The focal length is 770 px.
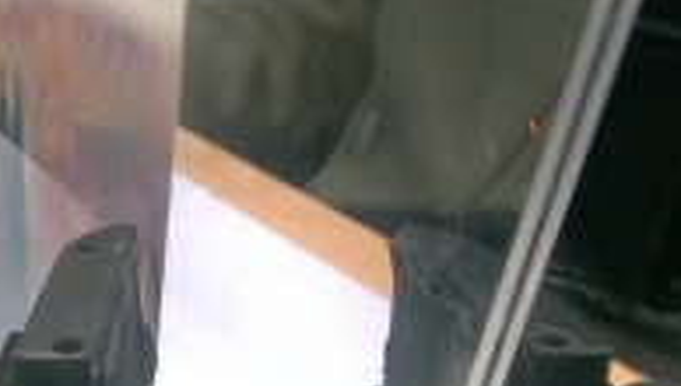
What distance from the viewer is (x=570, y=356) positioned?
0.239ft

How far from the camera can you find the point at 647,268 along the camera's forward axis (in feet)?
5.944

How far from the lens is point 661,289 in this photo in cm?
191.6

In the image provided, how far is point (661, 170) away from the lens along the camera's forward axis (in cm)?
174.3

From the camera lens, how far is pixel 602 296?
1904mm

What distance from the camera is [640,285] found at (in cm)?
182.4

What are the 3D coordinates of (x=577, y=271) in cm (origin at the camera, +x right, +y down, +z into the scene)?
(55.4, 19.3, 194.4)

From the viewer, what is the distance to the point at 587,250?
6.262 ft

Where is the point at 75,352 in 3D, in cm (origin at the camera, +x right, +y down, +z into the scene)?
(-2.5, 1.5, 7.0)

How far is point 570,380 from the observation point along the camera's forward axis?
0.241 feet

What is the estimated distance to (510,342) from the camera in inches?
2.91
